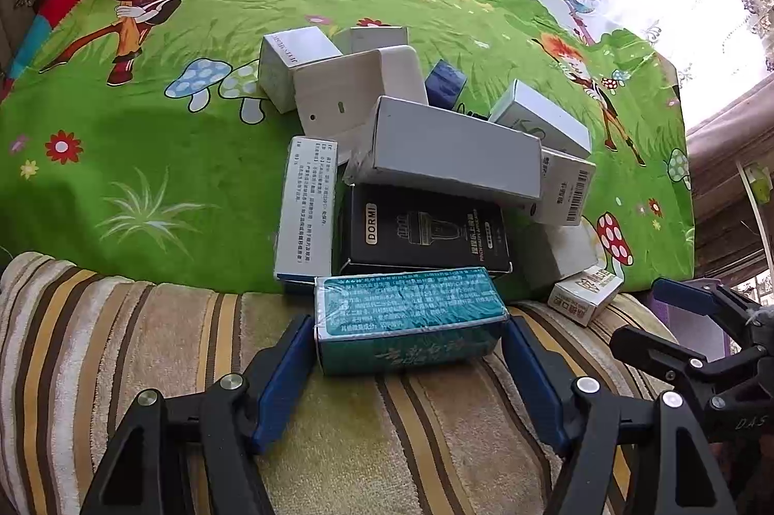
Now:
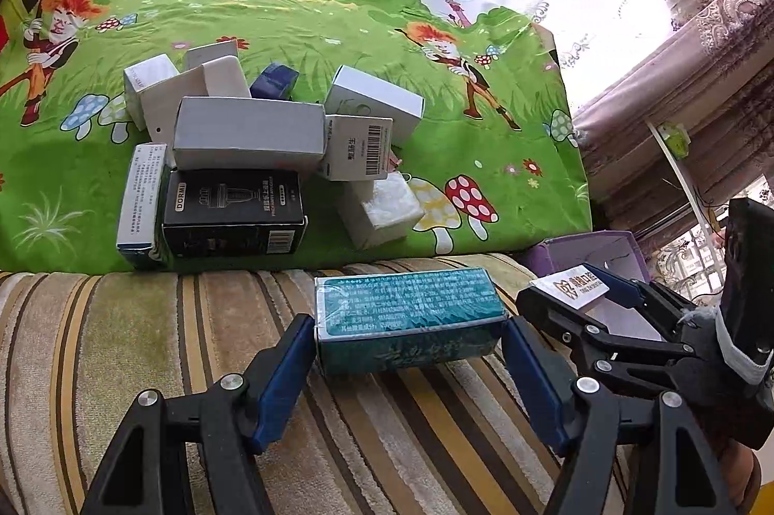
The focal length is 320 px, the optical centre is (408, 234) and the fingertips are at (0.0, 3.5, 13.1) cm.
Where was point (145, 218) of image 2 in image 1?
[317, 242]
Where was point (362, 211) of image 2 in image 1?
[551, 257]
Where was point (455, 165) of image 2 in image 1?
[602, 201]
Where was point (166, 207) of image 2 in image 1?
[351, 234]
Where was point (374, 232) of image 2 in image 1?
[559, 280]
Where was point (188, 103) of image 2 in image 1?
[388, 107]
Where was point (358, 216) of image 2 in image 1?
[544, 261]
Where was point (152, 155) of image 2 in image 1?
[320, 155]
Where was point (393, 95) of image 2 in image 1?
[565, 123]
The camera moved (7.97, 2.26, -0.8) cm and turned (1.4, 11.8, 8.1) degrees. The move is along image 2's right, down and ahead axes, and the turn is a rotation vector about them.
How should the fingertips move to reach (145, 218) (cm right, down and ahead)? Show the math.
Match in image 1: (317, 242)
Lens distortion: too large to triangulate
Depth by eye ~ 13.2 cm
Right of the camera ~ -14.5 cm
Down from the camera ~ -0.9 cm
From the fingertips = (right, down, depth) - fingertips = (-14.5, -0.9, 13.2) - (0.0, 3.5, 13.1) = (-14.5, -4.4, 0.1) cm
Between the fingers? no
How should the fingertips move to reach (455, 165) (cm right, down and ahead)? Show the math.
Match in image 1: (602, 201)
Lens distortion: too large to triangulate
Depth by eye ~ 32.0 cm
Right of the camera = (x - centre x) * depth / focal length = (455 - 408) * 32.0 / 320 = 4.7 cm
Down from the camera = (y - centre y) * depth / focal length = (165 - 234) * 32.0 / 320 = -6.9 cm
From the fingertips = (right, down, depth) - fingertips = (4.7, -6.9, 32.0) - (0.0, 3.5, 13.1) = (4.7, -10.4, 18.9) cm
Between the fingers? no
